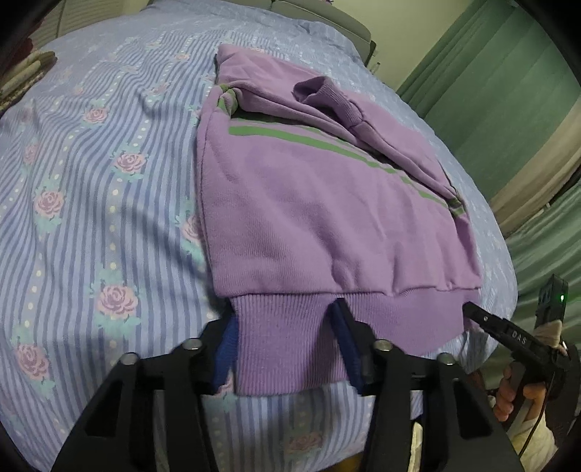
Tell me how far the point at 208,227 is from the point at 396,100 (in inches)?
31.24

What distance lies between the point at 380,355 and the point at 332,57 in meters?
0.75

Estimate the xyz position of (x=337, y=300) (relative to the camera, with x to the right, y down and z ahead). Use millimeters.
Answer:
(26, 27, 113)

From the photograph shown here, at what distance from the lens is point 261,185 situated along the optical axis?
0.404 feet

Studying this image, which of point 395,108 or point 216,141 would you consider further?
point 395,108

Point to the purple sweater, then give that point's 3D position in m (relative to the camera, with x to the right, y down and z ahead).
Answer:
(309, 203), at (0.013, -0.027, 0.135)

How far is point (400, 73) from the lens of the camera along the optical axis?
5.258ft

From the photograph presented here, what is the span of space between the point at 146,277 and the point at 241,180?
72mm

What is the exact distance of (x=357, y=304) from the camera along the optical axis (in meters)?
0.13

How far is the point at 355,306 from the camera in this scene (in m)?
0.12

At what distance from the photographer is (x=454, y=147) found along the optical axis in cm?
124.6

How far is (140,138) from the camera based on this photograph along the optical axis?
4.68 inches

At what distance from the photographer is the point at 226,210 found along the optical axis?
10.9 centimetres

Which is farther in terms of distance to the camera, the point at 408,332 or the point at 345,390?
the point at 408,332

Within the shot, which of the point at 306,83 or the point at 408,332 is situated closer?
the point at 408,332

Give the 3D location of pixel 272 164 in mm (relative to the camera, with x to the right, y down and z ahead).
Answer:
(-10, -53, 135)

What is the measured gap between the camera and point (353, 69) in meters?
0.52

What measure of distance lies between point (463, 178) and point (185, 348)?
30.16 inches
